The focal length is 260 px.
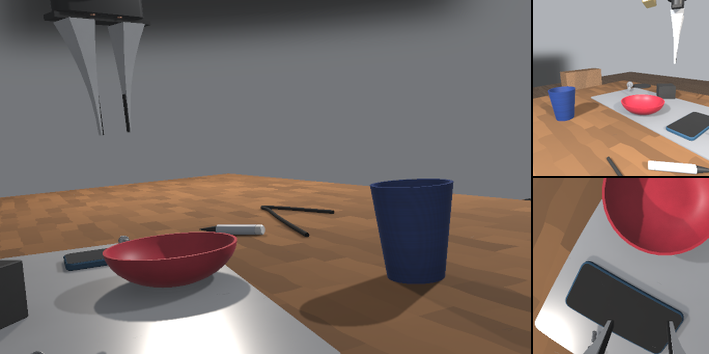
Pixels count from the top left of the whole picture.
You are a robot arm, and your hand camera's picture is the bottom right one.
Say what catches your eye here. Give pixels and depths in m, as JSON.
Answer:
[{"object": "bowl", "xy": [665, 192], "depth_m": 0.276}, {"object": "phone", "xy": [622, 306], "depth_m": 0.311}]

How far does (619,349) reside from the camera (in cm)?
33.5

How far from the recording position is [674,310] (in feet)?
0.990

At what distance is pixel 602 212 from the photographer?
0.298 m

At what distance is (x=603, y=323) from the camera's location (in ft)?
1.053

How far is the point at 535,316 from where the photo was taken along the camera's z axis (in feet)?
1.152
